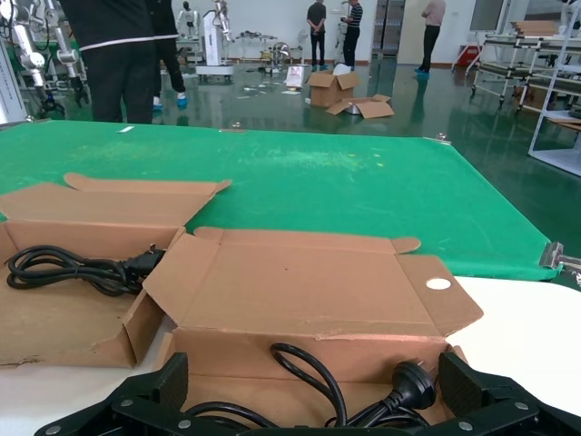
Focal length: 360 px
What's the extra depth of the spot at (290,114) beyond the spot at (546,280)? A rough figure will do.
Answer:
The difference in camera distance, the spot at (290,114) minus the spot at (546,280), is 3.2 metres.
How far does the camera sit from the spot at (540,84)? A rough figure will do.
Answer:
The spot at (540,84) sits 3.3 metres from the camera.
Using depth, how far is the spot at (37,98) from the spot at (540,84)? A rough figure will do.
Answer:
Going straight from the spot at (37,98) to the spot at (540,84) covers 4.2 metres.
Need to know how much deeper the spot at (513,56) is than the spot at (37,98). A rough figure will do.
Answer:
Behind the spot at (37,98), at a greater camera distance, sits the spot at (513,56), by 1.3 metres.
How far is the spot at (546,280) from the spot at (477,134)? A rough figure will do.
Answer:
The segment joining the spot at (546,280) and the spot at (477,134) has a length of 3.0 metres.
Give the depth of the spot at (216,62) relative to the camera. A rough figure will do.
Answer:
From where the picture was taken, the spot at (216,62) is about 5.2 metres away.
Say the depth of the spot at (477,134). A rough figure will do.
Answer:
The spot at (477,134) is at a depth of 3.1 metres.
